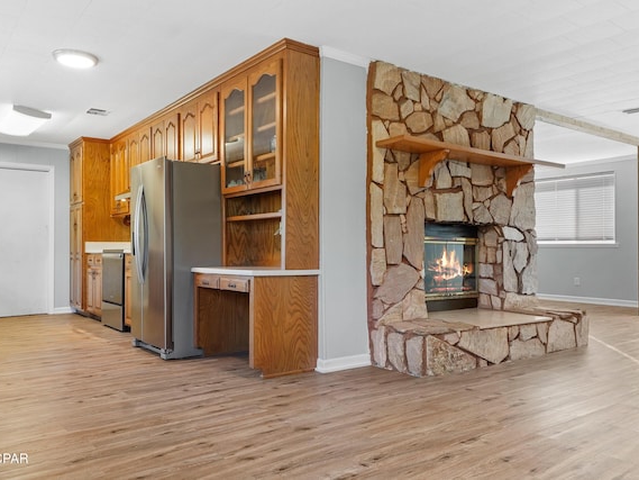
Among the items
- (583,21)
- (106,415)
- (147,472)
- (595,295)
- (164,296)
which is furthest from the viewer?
(595,295)

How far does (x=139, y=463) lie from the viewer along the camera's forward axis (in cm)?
208

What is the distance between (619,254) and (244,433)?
7373 millimetres

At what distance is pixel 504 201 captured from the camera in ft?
16.1

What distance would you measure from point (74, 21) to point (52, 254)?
15.1 feet

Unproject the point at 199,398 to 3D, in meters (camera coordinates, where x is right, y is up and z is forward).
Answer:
(-0.69, -0.91, 3.02)

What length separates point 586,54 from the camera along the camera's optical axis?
3888 millimetres

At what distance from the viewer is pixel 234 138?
4251 mm

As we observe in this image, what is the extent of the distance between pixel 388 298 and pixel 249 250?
131 centimetres

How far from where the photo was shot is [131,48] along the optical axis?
372 cm

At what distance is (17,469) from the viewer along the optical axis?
2017mm

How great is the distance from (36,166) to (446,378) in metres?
6.06

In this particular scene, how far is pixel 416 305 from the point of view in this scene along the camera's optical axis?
4151mm

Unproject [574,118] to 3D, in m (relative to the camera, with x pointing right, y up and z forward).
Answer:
(2.72, 1.29, 5.69)

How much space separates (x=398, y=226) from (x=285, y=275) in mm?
1045

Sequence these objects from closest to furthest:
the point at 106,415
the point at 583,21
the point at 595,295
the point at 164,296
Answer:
the point at 106,415 < the point at 583,21 < the point at 164,296 < the point at 595,295

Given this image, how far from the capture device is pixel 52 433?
7.95 ft

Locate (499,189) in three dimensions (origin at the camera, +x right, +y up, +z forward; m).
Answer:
(1.65, 0.47, 4.90)

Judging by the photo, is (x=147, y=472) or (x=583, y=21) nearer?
(x=147, y=472)

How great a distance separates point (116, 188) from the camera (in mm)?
6600

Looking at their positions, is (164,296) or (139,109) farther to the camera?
(139,109)

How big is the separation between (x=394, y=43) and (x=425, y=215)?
1.34 metres

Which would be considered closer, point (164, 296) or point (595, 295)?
point (164, 296)
